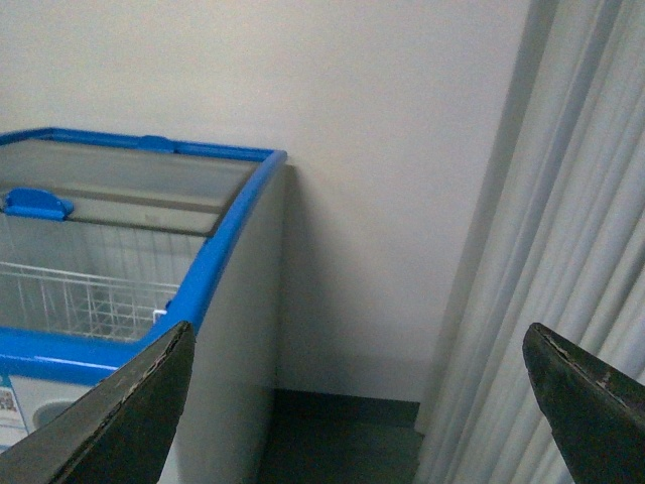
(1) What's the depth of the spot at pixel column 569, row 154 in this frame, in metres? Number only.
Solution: 0.507
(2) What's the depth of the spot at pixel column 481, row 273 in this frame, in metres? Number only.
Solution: 0.697
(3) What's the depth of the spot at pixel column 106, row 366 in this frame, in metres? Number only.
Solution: 0.345
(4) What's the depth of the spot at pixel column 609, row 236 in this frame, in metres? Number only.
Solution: 0.403
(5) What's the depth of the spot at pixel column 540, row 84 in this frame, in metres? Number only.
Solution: 0.583
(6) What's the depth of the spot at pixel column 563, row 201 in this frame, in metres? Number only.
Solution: 0.493
